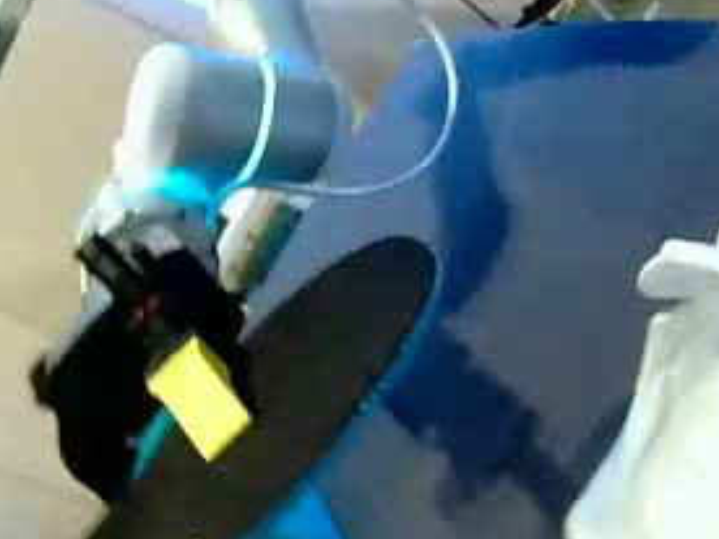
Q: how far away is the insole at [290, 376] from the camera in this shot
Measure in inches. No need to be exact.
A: I'd estimate 7 inches.
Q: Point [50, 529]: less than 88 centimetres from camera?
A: no
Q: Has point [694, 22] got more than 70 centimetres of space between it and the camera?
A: no
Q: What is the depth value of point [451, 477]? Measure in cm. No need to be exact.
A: About 44 centimetres.
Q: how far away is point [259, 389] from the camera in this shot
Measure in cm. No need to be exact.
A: Looks like 19 centimetres.
